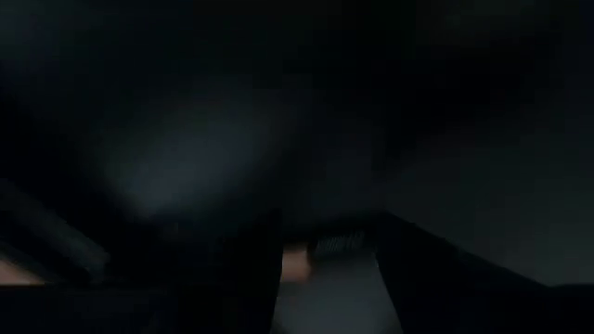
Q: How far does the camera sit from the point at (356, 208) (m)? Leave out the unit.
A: 0.129
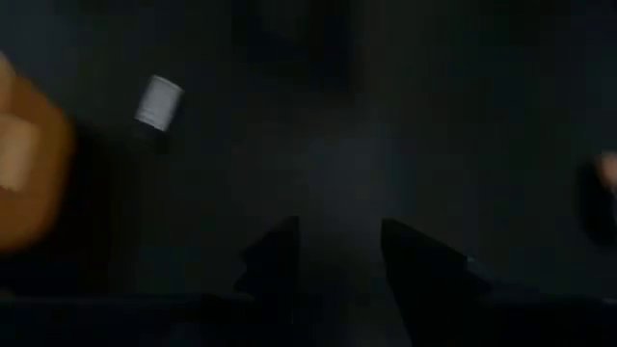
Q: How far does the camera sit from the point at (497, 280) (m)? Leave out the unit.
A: 0.063
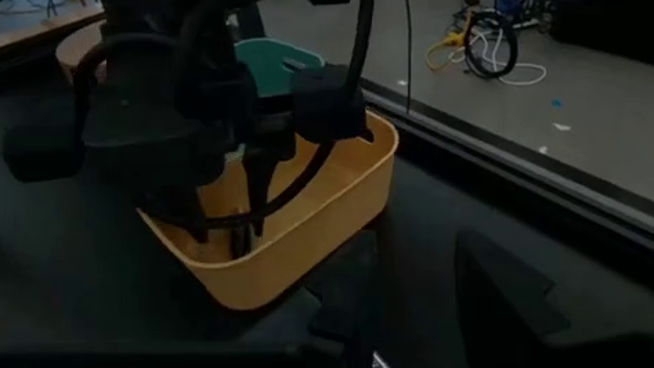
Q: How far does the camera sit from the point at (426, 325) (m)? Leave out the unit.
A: 0.256
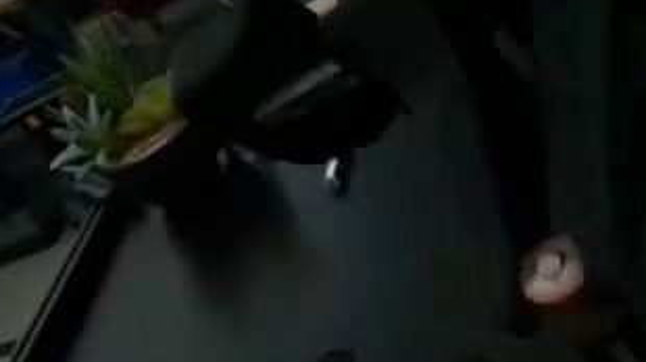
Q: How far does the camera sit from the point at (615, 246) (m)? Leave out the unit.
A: 0.116
